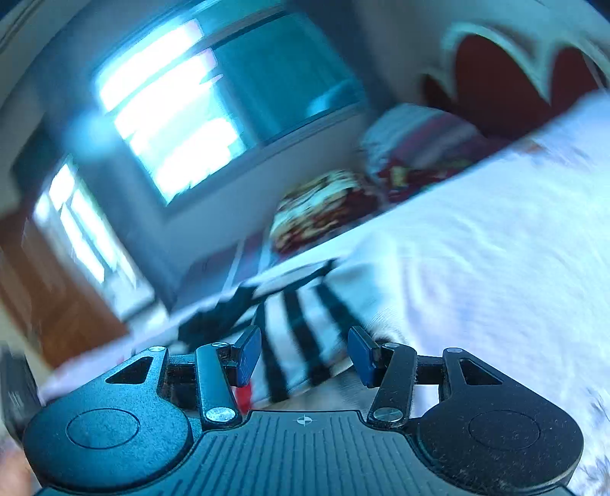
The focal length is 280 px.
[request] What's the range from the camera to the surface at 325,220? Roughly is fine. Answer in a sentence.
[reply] From the viewpoint of this photo, the surface at 325,220 is 119 centimetres away.
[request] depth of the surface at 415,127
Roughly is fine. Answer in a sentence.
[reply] The range from the camera to the surface at 415,127 is 109 centimetres.
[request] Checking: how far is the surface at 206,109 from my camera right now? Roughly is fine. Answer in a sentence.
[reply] Relative to the camera, the surface at 206,109 sits at a depth of 162 centimetres.
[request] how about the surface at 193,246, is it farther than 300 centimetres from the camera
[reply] No.
